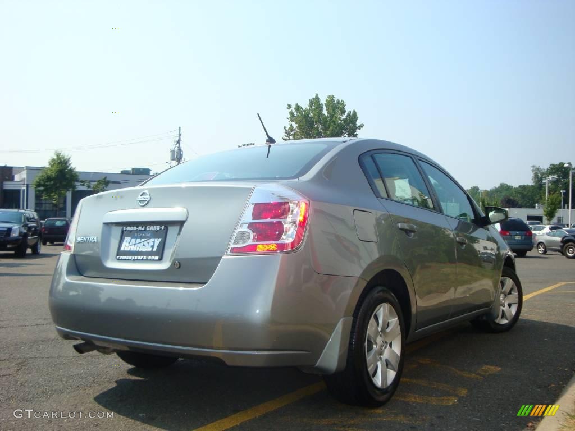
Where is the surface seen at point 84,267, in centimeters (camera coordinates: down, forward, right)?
(32, 346, -124)

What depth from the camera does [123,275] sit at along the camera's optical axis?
3225mm

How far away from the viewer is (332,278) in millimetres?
3045

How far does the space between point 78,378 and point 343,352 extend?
2.09m

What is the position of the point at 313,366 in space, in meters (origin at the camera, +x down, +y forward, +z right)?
(0.80, 3.01, 0.14)

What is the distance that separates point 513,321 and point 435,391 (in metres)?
2.50

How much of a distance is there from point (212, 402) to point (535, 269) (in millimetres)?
14049

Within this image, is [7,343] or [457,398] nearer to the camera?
[457,398]

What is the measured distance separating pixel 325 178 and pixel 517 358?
8.49ft

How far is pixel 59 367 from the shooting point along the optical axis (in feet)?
14.2

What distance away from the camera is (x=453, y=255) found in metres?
4.51

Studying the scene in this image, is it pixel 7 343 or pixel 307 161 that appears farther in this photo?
pixel 7 343

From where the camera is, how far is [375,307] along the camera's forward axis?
3385 mm

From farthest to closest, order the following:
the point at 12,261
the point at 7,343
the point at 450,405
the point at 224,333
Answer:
1. the point at 12,261
2. the point at 7,343
3. the point at 450,405
4. the point at 224,333

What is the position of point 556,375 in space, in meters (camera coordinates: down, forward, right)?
(1.20, 4.23, 2.01)

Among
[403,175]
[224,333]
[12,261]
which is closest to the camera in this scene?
[224,333]

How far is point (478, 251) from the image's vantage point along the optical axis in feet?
16.5

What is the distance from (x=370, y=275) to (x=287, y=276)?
69cm

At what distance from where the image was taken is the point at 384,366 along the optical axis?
3477 millimetres

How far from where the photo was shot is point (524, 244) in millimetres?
21906

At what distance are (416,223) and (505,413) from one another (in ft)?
4.46

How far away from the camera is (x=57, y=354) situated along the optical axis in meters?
4.75

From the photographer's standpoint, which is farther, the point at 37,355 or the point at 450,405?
the point at 37,355
